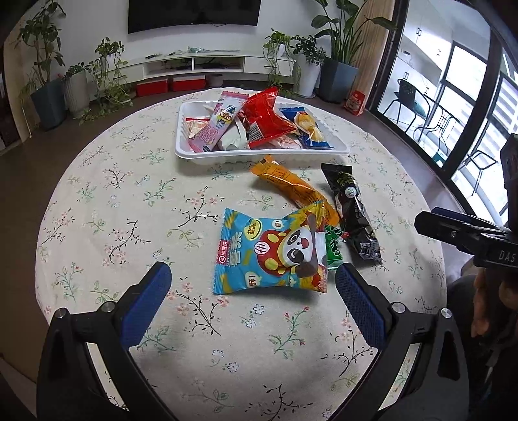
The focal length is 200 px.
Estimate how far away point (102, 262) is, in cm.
17.2
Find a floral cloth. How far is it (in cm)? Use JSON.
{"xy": [128, 206], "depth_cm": 22.6}
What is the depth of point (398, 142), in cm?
192.6
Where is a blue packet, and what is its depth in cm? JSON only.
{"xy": [259, 252], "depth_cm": 17.0}
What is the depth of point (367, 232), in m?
0.214
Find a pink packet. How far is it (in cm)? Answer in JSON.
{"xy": [230, 103], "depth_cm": 30.5}
